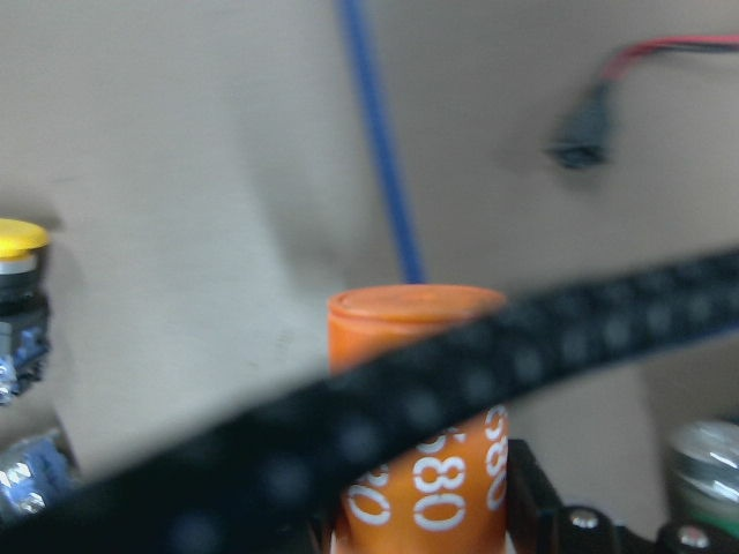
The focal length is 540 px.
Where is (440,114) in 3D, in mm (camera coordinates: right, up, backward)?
(31, 75, -244)

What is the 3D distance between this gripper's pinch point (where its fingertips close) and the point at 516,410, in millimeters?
124

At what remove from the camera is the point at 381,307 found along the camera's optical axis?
144mm

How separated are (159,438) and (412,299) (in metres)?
0.18

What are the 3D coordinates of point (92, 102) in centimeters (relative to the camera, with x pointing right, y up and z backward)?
(-12.6, 8.0, -24.0)

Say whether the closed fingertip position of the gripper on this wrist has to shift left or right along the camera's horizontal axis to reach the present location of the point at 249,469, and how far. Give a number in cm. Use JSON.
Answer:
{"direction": "left", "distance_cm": 3.9}

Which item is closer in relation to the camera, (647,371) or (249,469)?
(249,469)

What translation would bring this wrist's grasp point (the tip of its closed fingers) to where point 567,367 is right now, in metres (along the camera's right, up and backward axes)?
(0.054, 0.027, -0.022)

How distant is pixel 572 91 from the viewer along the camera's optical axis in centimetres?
24.3

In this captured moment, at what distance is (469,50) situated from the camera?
239 millimetres

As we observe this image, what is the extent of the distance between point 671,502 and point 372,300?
0.742ft

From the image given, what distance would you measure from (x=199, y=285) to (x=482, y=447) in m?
0.17

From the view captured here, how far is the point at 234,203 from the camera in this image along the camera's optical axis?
250mm

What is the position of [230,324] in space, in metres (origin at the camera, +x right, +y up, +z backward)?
(-0.069, -0.022, -0.261)

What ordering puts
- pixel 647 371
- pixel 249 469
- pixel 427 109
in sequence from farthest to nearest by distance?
pixel 647 371 → pixel 427 109 → pixel 249 469

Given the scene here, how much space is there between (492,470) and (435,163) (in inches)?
6.19

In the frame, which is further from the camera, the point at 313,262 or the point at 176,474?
the point at 313,262

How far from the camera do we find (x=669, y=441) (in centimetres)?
27.1

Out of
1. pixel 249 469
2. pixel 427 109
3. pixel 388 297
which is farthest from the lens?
pixel 427 109

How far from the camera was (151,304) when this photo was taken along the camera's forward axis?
0.847 ft

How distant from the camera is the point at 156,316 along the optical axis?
0.851 ft

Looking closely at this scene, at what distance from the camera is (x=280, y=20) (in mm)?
235

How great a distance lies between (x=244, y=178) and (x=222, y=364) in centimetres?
9.1

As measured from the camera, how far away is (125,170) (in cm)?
24.6

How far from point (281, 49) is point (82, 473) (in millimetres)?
231

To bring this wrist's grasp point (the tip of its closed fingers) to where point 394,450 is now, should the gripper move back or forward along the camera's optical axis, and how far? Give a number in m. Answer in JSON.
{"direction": "back", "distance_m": 0.041}
